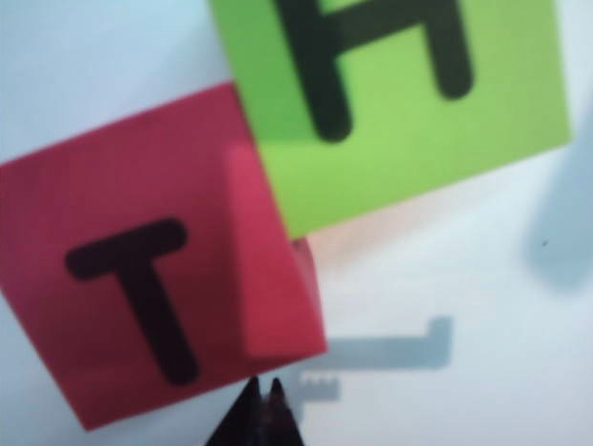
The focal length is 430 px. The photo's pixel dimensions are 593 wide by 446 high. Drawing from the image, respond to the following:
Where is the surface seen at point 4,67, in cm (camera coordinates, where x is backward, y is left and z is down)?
(-11.5, 7.7, -4.1)

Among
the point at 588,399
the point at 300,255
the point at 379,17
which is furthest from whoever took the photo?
the point at 588,399

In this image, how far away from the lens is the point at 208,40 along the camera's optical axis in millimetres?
114

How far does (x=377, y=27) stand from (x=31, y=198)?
0.207ft

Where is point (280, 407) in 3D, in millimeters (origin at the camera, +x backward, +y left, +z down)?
(-85, 3, 36)

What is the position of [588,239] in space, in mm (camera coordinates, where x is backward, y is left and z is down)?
(-133, -91, 5)

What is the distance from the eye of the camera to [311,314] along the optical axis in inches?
3.23

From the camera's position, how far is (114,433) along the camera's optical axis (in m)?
0.15

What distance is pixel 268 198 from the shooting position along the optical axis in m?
0.08

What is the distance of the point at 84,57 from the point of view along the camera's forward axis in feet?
0.38

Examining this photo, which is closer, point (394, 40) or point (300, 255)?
point (394, 40)

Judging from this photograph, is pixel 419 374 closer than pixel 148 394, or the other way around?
pixel 148 394

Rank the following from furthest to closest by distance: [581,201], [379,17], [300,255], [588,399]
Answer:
[588,399] > [581,201] > [300,255] > [379,17]

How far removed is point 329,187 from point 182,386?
0.05 metres

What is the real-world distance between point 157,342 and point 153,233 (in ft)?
0.07

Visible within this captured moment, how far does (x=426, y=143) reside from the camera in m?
0.07

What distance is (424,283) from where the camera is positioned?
0.14m

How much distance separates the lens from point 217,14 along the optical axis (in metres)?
0.07

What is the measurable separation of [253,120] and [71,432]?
136 millimetres

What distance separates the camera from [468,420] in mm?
152

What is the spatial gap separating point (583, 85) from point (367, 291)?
85mm
